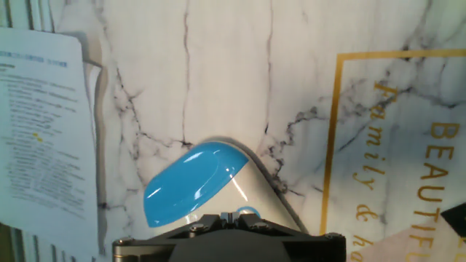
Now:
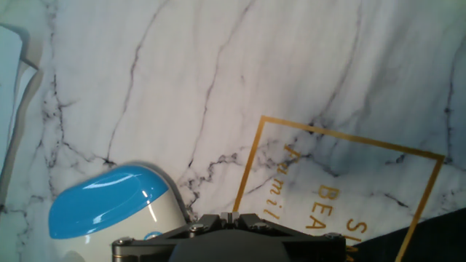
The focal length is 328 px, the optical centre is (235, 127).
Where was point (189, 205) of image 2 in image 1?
[275, 174]
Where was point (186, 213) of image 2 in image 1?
[274, 183]
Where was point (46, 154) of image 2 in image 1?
[129, 147]
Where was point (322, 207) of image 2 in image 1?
[440, 149]
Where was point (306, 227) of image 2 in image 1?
[421, 178]
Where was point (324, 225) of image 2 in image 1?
[445, 172]
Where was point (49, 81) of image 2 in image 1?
[114, 75]
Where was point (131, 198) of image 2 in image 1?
[214, 175]
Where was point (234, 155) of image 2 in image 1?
[314, 109]
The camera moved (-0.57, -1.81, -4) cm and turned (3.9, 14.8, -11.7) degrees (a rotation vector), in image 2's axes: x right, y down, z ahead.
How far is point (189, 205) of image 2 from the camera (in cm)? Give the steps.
In image 1: (275, 174)
Lens distortion: small
Corrected for the turn = (275, 174) rotated by (-3.9, -14.8, 11.7) degrees = (177, 196)
Disparity in x = 177 − 189 = -12 px
Pixels from centre = 177 − 235 = -58 px
Depth = (focal length × move right − pixels from centre × move ahead) / disparity = (328 × (-0.57) − (-58) × (-4)) / (-12) = (-186.96 − 232) / (-12) = -418.96 / (-12) = 34.9 cm
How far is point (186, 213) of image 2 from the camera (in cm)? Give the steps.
In image 1: (274, 183)
Lens distortion: small
Corrected for the turn = (274, 183) rotated by (-3.9, -14.8, 11.7) degrees = (174, 205)
Disparity in x = 174 − 186 = -12 px
Pixels from centre = 174 − 235 = -61 px
Depth = (focal length × move right − pixels from centre × move ahead) / disparity = (328 × (-0.57) − (-61) × (-4)) / (-12) = (-186.96 − 244) / (-12) = -430.96 / (-12) = 35.9 cm
